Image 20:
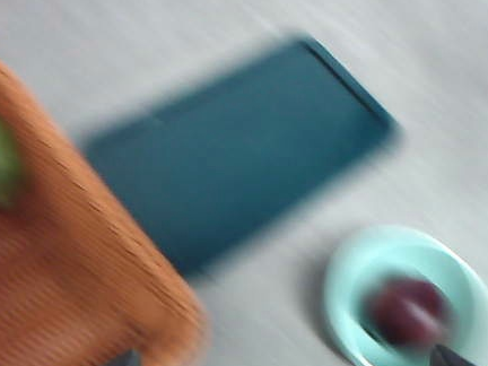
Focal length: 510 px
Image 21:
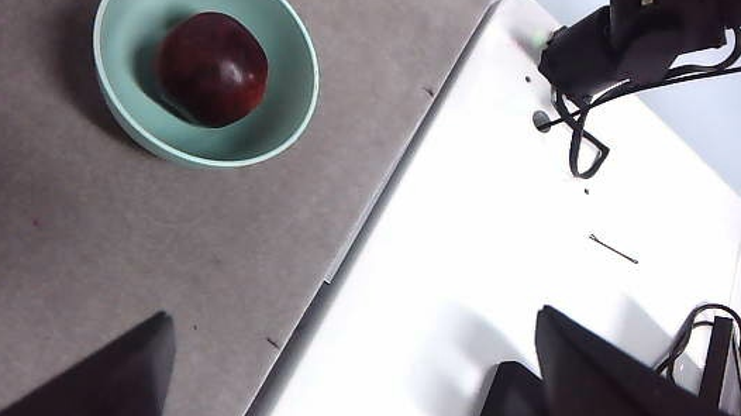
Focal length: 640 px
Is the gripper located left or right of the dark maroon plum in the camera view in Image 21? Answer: Right.
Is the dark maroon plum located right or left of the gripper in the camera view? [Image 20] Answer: Right.
